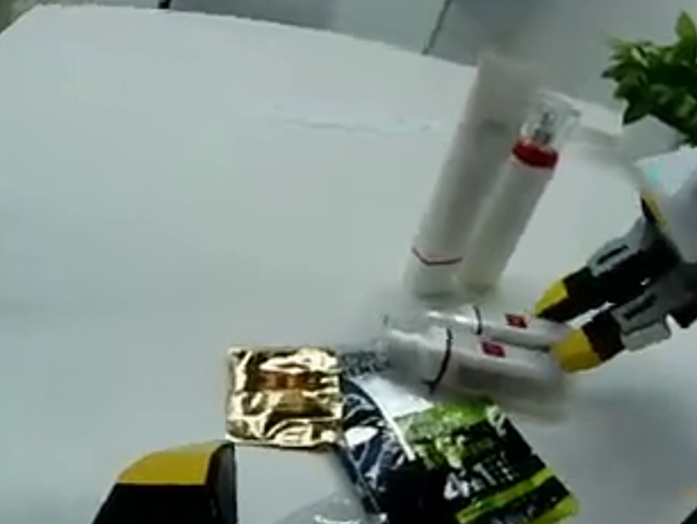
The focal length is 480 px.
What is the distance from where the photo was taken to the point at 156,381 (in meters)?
0.247

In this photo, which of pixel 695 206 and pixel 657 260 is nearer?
pixel 695 206

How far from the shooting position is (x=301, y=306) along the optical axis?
32.6cm

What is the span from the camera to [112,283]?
0.293 m

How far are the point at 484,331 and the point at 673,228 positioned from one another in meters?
0.139

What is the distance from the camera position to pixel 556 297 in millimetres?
331

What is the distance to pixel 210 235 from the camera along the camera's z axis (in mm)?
360

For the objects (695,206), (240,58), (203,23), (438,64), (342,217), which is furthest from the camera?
(438,64)

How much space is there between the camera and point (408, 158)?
0.576m

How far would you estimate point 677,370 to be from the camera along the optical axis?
35.5 centimetres

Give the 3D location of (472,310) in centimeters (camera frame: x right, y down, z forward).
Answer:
(8.4, 3.4, 32.1)

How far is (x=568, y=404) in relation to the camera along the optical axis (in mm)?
301

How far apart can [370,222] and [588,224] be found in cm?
32.7

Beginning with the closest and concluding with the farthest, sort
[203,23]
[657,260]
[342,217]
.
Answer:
[657,260], [342,217], [203,23]

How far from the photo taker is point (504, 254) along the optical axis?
1.216 feet

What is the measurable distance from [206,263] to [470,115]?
20.6cm

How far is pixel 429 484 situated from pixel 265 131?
1.394ft

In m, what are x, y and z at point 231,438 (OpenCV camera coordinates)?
(-0.064, 0.089, 0.232)

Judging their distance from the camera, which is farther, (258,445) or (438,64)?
(438,64)

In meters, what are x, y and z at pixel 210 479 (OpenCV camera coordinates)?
(-0.031, 0.044, 0.091)

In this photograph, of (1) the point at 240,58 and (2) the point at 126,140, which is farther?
(1) the point at 240,58

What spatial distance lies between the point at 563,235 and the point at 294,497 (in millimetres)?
443

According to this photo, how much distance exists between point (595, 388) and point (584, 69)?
2674mm
